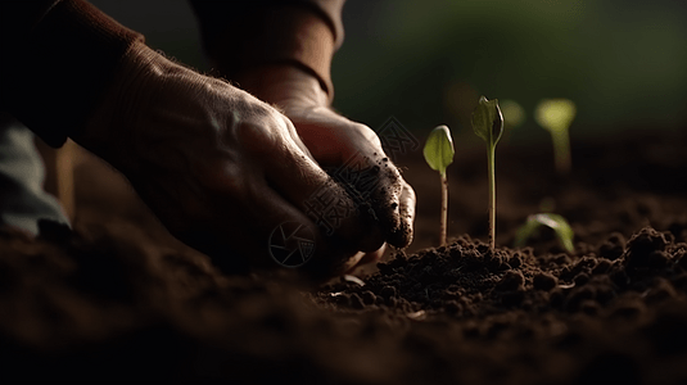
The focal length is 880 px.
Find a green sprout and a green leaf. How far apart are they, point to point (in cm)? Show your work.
Green sprout: pixel (491, 136), depth ~ 47.1 cm
Green leaf: pixel (550, 223), depth ~ 52.5 cm
Gap in the image plane ~ 6.6 cm
Depth gap = 52.5 - 47.1 = 5.4 cm
Distance = sqrt(gap in the image plane**2 + depth gap**2) = sqrt(6.6**2 + 5.4**2) = 8.5 cm
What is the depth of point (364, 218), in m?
0.44
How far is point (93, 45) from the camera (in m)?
0.43
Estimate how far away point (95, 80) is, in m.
0.43
